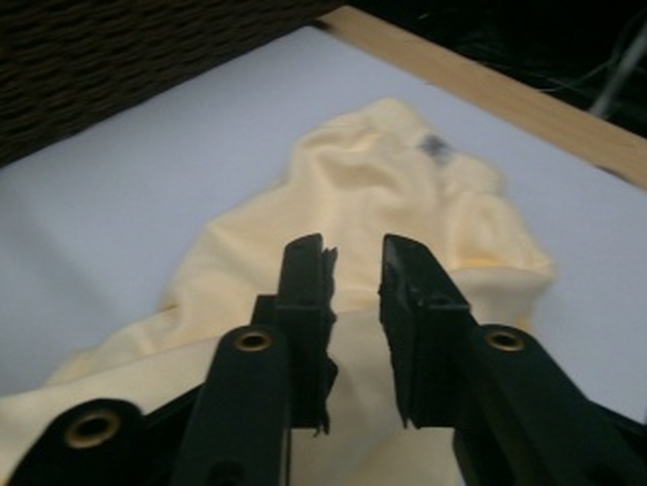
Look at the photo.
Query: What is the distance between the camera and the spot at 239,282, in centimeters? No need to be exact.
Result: 20 cm.
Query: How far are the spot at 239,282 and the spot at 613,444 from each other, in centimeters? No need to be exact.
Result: 17 cm.
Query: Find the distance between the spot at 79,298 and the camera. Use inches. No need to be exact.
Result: 8 in.
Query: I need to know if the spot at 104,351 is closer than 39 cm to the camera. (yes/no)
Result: Yes.
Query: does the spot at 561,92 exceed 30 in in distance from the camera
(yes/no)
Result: Yes.
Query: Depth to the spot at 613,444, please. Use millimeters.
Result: 51 mm.
